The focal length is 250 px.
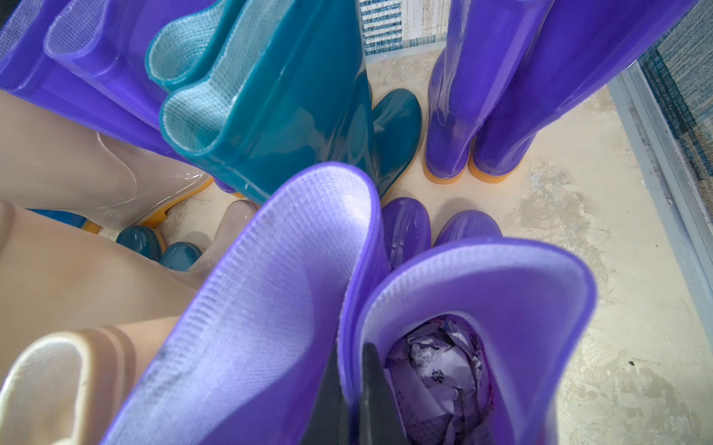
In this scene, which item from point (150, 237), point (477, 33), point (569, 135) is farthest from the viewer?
point (150, 237)

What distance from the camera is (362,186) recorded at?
95 millimetres

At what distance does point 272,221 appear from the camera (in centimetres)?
9.8

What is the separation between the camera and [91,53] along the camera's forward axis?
15.8 centimetres

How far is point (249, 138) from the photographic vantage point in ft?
0.397

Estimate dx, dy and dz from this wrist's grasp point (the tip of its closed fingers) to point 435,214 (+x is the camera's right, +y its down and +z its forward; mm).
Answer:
(116, -58, 258)

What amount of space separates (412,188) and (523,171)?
152 millimetres

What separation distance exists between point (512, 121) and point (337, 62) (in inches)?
7.41

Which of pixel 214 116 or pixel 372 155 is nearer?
pixel 214 116

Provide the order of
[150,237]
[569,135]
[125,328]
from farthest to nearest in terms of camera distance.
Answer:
[150,237], [569,135], [125,328]

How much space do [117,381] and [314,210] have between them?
95 mm

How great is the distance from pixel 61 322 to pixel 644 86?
0.739 m

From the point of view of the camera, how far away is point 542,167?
34.4cm

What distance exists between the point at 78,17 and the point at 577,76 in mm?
351

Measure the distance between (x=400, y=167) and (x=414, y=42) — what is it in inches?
11.10

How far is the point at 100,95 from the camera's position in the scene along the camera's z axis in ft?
0.726

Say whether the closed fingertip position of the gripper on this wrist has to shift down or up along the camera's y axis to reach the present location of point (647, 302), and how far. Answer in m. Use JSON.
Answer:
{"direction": "down", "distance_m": 0.034}

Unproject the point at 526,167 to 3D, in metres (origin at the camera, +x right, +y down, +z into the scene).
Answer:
(0.242, -0.069, 0.348)

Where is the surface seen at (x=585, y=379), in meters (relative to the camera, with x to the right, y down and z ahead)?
(0.248, 0.158, 0.266)

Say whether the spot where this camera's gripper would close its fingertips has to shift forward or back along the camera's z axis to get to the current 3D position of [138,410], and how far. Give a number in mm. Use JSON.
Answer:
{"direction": "back", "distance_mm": 19}

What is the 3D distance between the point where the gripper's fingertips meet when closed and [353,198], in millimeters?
59

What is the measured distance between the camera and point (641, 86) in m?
0.394

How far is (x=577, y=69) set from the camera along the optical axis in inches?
6.93

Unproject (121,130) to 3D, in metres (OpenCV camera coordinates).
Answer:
(-0.227, -0.082, 0.245)

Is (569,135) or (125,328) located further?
(569,135)

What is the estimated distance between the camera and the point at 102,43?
15.9 centimetres
